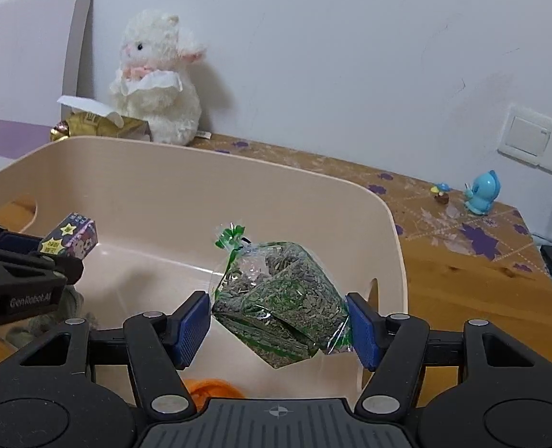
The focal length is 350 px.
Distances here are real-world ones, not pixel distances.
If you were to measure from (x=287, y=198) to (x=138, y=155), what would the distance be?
133 millimetres

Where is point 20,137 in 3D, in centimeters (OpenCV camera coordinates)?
(-56.8, -19.0, 63.2)

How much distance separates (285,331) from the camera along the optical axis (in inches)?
4.85

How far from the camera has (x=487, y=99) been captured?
0.471 meters

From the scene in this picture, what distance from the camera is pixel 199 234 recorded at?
1.023 feet

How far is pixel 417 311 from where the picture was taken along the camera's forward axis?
12.56 inches

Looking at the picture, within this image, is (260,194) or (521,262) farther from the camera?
(521,262)

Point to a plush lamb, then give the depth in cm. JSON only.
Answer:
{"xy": [158, 83], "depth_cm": 47.5}

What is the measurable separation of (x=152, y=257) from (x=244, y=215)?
110 mm

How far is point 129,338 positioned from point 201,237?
23.3cm

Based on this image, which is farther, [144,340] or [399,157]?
[399,157]

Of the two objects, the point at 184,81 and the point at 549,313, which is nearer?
the point at 549,313

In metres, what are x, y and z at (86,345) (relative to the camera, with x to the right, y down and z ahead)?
(-0.046, 0.030, 0.075)

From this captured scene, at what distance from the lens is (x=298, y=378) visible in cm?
24.2

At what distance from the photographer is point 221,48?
0.546m

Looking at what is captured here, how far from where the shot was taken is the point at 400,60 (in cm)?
48.3

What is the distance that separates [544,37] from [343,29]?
0.332 m

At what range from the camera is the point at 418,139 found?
54.0 centimetres
